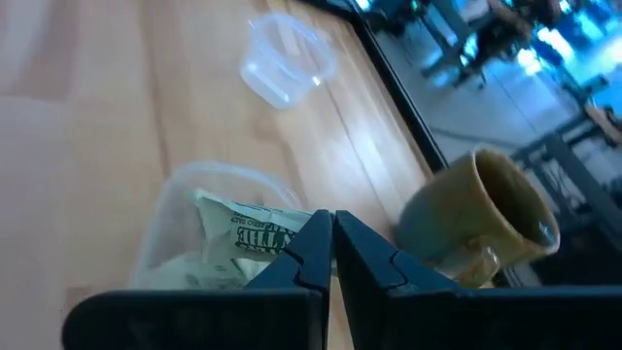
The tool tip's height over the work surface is 131 millimeters.
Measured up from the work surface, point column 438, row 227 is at 64 millimeters.
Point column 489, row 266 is 96 millimeters above the work surface.
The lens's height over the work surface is 209 millimeters.
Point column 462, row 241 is 77 millimeters above the work surface.
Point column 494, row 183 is 92 millimeters above the work surface.
